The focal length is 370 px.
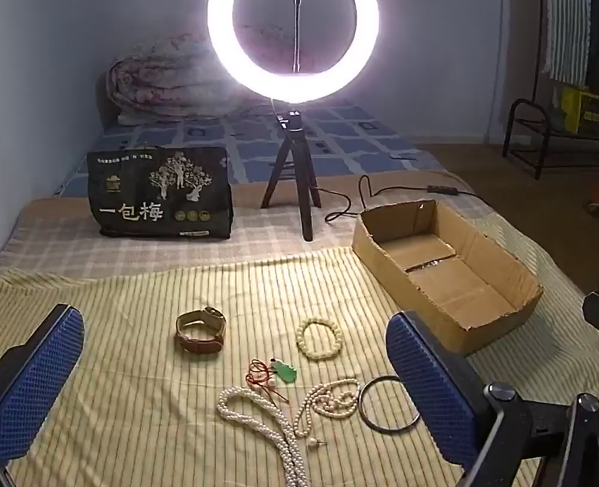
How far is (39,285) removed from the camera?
17.19 inches

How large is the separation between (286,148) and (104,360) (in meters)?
0.423

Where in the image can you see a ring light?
[293, 24]

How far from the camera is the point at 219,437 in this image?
0.310 m

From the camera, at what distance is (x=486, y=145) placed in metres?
2.161

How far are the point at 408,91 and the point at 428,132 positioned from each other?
0.296 metres

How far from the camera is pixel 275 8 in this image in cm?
146.5

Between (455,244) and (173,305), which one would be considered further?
(455,244)

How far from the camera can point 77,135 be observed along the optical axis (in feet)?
2.938

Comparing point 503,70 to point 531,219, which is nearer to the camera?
point 531,219

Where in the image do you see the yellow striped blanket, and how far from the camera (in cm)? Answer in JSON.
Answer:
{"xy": [123, 462], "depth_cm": 26.7}

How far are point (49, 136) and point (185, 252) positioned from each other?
520mm

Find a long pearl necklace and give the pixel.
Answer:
(293, 462)

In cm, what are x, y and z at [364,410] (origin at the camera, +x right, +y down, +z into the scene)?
(7.2, 17.0, 34.6)

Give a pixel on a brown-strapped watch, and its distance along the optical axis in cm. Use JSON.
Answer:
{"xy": [201, 334], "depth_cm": 41.8}

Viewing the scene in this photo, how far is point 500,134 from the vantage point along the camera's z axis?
2.169 meters

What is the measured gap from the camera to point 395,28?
5.433 feet

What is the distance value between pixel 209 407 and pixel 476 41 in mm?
2295

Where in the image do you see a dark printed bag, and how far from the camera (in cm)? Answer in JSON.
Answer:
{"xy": [160, 200], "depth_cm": 54.7}

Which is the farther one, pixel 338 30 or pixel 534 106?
pixel 534 106

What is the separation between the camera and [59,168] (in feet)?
2.543

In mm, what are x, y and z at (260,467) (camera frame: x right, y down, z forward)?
(-26, 204, 290)

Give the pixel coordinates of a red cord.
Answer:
(259, 375)
